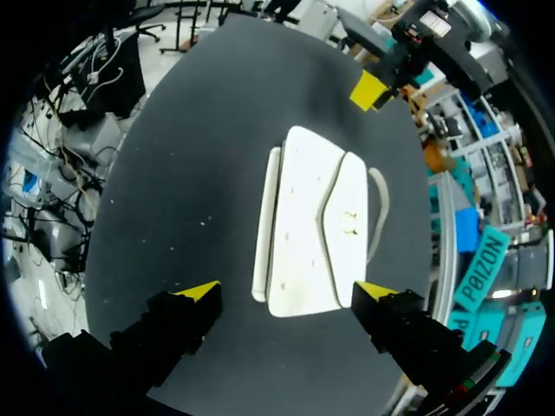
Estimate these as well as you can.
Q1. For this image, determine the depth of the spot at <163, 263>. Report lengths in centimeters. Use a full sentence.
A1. The depth of the spot at <163, 263> is 16.4 centimeters.

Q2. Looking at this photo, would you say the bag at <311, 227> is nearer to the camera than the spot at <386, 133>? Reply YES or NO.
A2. YES

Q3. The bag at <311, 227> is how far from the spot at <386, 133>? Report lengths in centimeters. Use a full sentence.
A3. Measured in 3D, the distance from the spot at <386, 133> to the bag at <311, 227> is 36.9 centimeters.

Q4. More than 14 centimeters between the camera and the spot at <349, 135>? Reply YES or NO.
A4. YES

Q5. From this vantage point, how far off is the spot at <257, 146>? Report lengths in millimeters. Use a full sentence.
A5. The spot at <257, 146> lies at roughly 232 millimeters from the camera.

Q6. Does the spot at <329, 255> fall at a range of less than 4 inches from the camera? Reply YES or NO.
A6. NO

